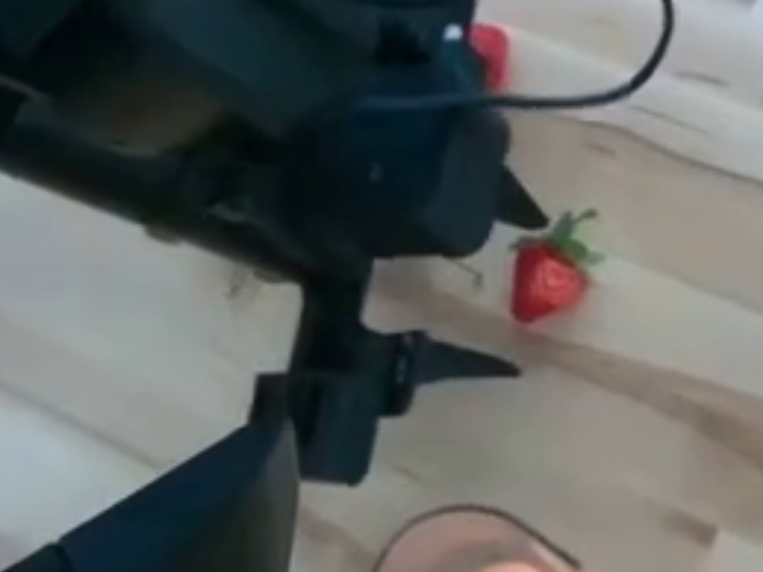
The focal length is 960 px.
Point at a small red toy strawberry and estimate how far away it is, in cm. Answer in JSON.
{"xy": [558, 257], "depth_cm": 39.6}
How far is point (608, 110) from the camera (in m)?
0.438
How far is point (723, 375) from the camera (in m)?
0.396
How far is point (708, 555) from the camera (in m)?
0.376
